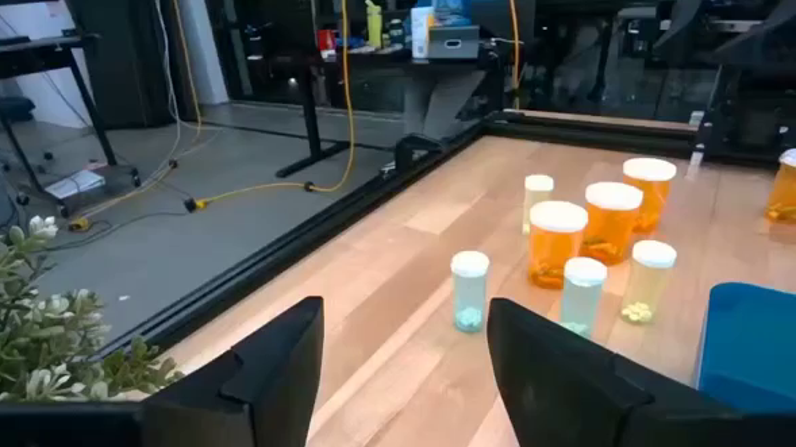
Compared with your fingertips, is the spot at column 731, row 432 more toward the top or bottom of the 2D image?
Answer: Bottom.
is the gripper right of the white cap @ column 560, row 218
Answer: No.
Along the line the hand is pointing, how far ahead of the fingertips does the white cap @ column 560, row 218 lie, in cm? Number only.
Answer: 24.4
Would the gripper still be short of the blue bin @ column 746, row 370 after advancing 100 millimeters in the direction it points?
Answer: Yes.
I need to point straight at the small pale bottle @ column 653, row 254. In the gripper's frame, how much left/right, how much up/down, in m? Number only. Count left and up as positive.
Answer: [-0.188, -0.054]
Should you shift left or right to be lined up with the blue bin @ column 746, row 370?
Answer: right
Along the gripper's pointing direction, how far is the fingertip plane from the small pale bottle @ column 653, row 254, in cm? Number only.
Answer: 18.6
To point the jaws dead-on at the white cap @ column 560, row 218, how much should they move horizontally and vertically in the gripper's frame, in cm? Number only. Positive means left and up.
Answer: [-14.5, -4.5]
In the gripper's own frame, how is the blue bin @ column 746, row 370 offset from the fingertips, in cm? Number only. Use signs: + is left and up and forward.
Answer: [-22.5, -11.0, 13.1]
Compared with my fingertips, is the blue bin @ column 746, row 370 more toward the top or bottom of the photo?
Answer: Bottom.
